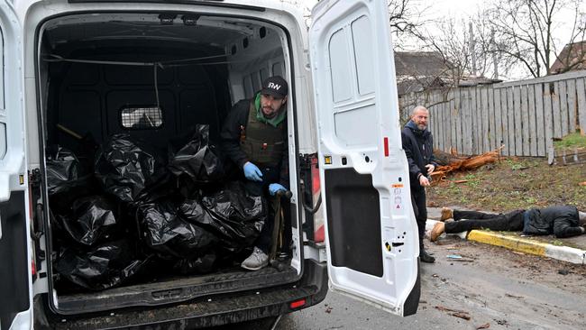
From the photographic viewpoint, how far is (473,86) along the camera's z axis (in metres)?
13.1

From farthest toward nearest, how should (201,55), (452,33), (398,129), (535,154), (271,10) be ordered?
(452,33) → (535,154) → (201,55) → (271,10) → (398,129)

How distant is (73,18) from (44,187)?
4.41 feet

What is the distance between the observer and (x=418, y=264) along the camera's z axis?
309cm

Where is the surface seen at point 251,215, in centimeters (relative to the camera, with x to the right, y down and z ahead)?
(-33, 39, 406)

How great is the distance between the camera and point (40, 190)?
9.78 feet

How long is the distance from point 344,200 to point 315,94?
2.50ft

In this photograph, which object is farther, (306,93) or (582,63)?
(582,63)

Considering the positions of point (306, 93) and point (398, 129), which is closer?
point (398, 129)

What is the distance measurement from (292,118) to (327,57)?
0.53 meters

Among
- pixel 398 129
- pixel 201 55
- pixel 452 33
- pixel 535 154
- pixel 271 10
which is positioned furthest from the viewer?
pixel 452 33

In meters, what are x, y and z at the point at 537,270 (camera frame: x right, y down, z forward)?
(2.61, 1.13, 5.50)

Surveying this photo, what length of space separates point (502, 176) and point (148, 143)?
7.91 m

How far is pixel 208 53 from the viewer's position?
5.51 meters

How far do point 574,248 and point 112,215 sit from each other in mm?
4886

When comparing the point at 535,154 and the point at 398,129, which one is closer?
the point at 398,129

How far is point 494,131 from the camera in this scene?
483 inches

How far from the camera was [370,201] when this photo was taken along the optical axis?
3.23 m

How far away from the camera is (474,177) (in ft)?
35.5

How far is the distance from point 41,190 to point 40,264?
432 millimetres

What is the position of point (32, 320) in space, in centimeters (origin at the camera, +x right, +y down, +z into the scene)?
(-133, 79, 263)

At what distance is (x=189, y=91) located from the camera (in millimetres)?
5867

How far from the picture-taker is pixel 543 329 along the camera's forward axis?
13.0 ft
